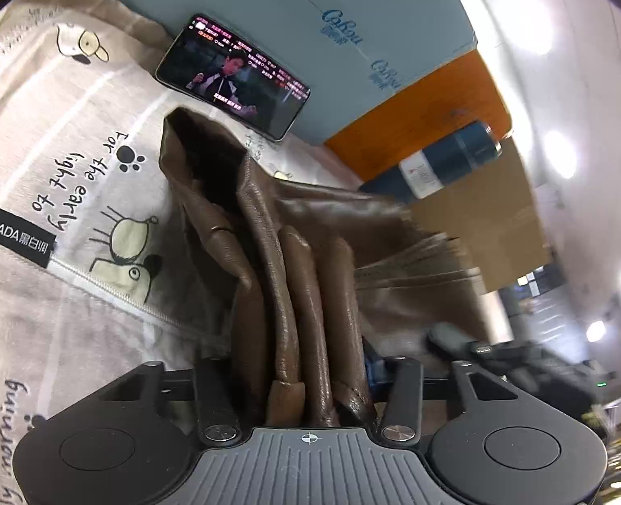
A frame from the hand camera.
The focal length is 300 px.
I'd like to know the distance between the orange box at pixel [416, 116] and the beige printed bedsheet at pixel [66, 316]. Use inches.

~18.5 inches

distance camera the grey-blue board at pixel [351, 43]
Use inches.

~10.4 inches

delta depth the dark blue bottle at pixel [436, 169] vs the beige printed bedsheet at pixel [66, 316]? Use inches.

~11.6 inches

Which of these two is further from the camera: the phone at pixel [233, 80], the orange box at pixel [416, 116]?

the orange box

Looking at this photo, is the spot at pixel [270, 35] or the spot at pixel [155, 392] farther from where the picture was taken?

the spot at pixel [270, 35]

